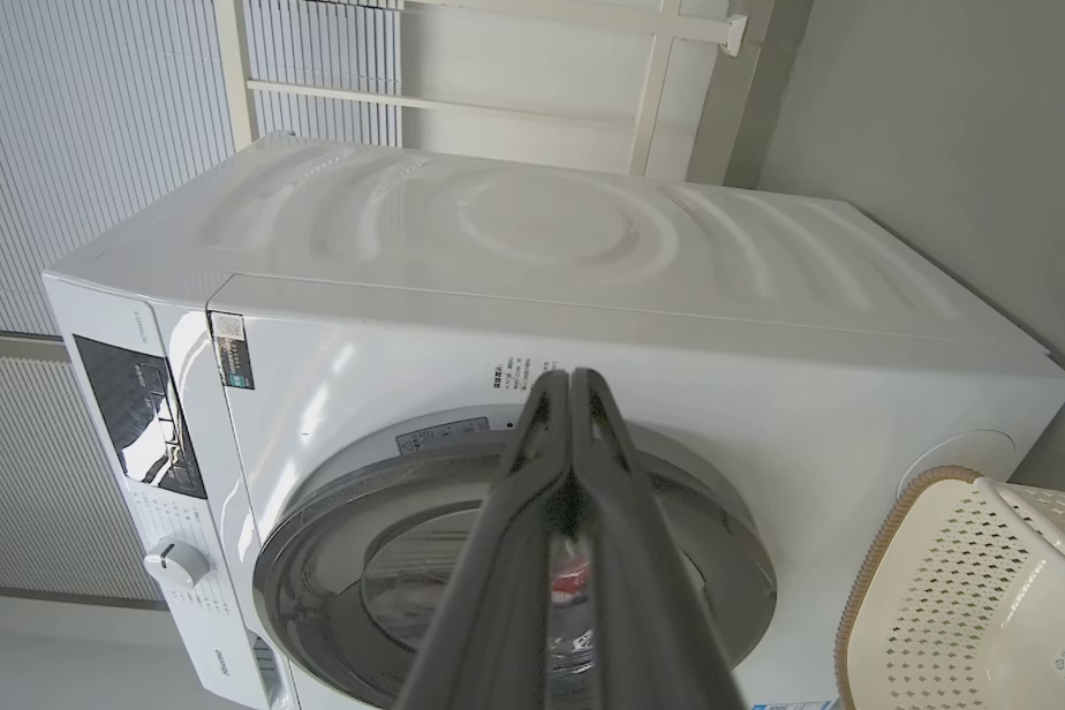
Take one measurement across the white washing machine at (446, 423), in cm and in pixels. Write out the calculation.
Real size ≈ 77.8 cm
Endpoints: (96, 423), (1047, 423)
Size in the image = 1047 - 96 = 951 px
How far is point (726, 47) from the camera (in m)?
1.106
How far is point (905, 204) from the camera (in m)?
0.699
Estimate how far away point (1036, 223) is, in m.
0.516
